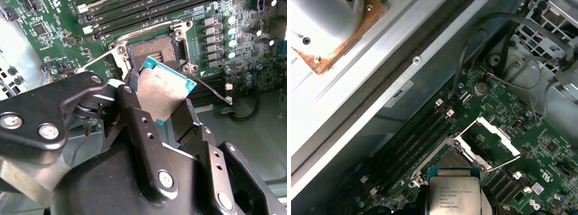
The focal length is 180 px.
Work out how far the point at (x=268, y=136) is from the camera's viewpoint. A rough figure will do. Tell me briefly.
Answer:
Roughly 20 cm.
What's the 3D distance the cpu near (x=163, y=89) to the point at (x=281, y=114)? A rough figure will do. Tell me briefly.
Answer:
Roughly 16 cm.
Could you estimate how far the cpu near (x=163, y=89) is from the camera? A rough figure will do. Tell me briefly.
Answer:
14 cm, roughly.
